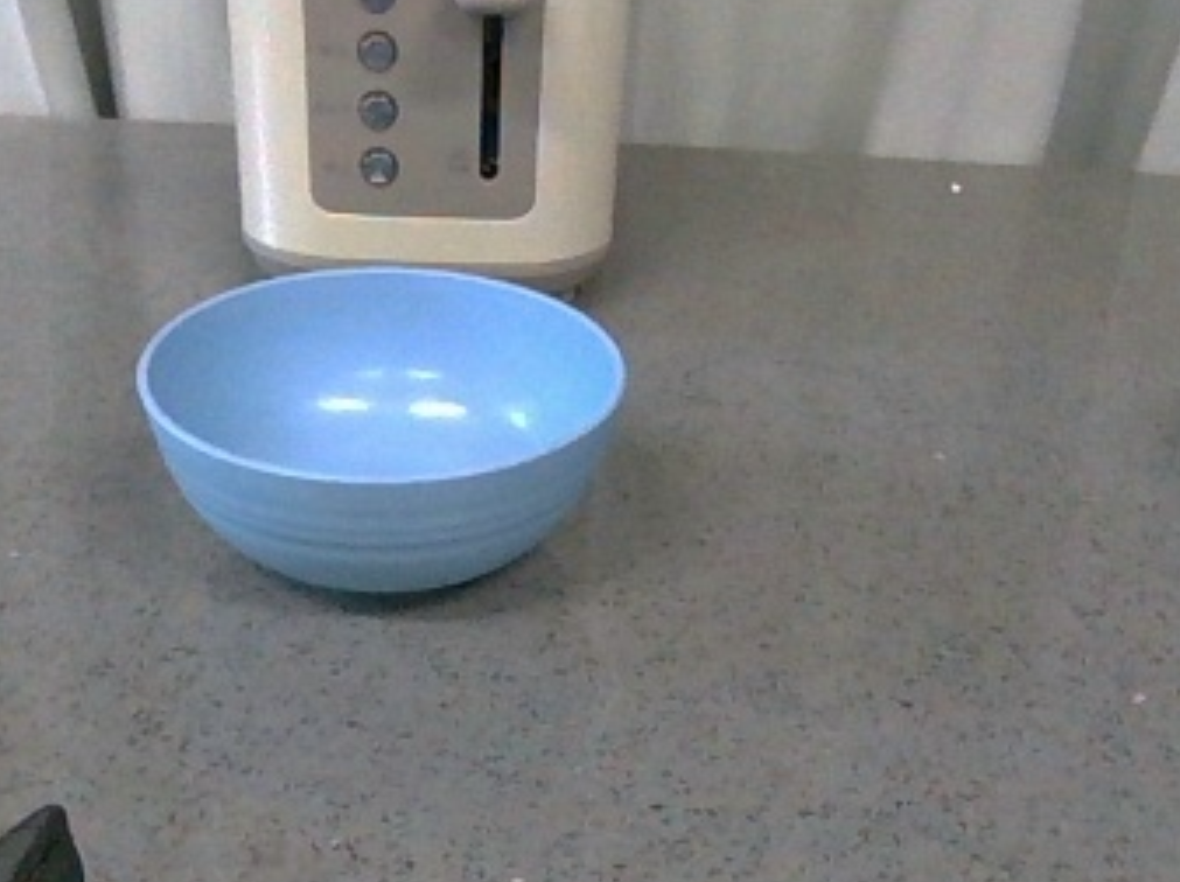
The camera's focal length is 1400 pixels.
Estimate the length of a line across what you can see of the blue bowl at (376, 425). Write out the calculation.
Real size ≈ 11.6 cm
Edges: (152, 428), (611, 428)
Size in the image = 611 - 152 = 459 px
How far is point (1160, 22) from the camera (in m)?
0.750
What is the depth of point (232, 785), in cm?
32.0
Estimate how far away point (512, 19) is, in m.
0.484
